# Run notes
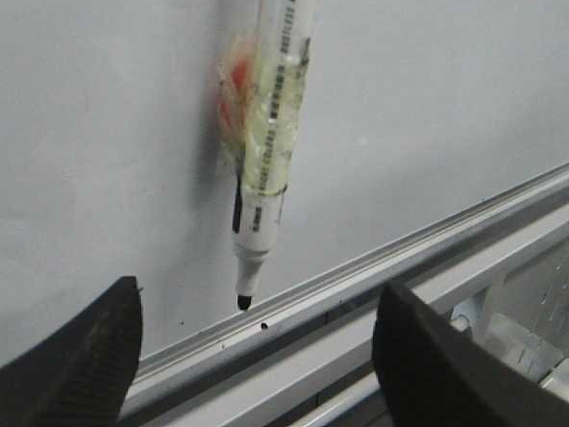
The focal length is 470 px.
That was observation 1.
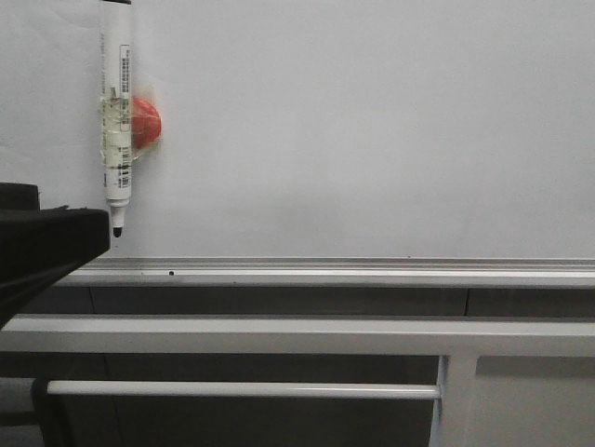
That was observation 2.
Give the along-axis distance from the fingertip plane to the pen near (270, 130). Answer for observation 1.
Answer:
about 1.2 inches
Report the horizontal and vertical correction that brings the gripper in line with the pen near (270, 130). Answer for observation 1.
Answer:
0.1 inches to the right, then 1.5 inches up
